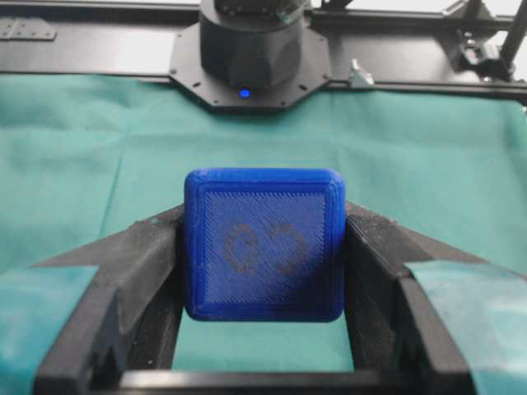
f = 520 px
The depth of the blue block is 5 inches.
